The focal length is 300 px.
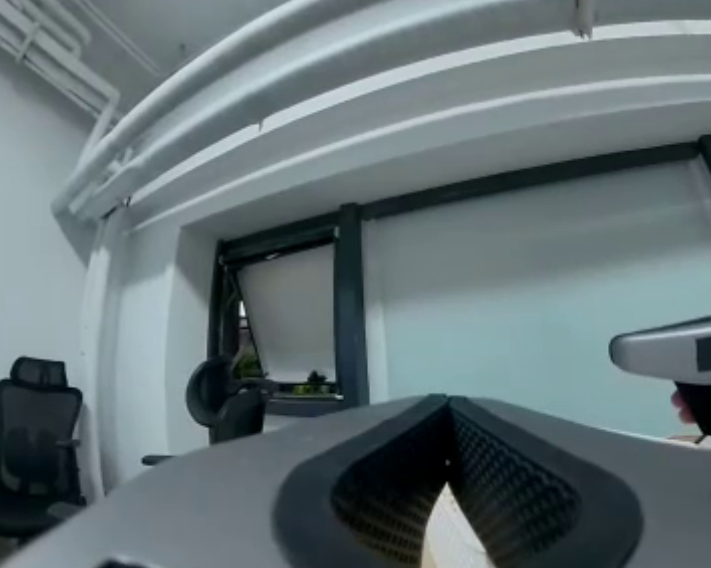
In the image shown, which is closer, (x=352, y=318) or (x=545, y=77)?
(x=545, y=77)

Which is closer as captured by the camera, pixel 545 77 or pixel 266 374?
pixel 545 77

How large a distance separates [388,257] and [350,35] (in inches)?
36.15

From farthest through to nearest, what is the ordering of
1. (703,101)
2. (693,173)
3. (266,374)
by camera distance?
(266,374) → (693,173) → (703,101)

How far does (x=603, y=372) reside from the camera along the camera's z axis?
34.05 inches

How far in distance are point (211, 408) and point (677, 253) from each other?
65.65 inches

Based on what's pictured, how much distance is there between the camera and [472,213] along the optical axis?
122.9cm

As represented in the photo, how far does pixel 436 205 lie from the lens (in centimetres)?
131.5

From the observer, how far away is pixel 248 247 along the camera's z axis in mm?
1775

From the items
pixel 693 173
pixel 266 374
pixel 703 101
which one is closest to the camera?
pixel 703 101

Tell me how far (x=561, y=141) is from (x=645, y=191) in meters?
0.466

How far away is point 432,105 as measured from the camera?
102.6 cm

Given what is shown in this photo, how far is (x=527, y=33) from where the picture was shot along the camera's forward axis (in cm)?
64.4

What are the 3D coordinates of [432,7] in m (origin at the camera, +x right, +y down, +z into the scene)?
(0.176, -0.830, 0.678)

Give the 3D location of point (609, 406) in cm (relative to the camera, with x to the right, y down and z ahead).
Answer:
(90.2, 49.4, 83.5)

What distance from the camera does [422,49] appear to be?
30.78 inches

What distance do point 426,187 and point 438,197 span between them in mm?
72

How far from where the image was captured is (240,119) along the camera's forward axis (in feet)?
3.733

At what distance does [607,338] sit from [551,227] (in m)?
0.505

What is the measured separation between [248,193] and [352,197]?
505 millimetres

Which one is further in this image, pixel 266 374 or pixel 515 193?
pixel 266 374

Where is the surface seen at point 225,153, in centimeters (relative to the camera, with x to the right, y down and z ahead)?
(-65.2, -60.9, 141.6)

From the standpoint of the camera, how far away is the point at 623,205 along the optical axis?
889 mm
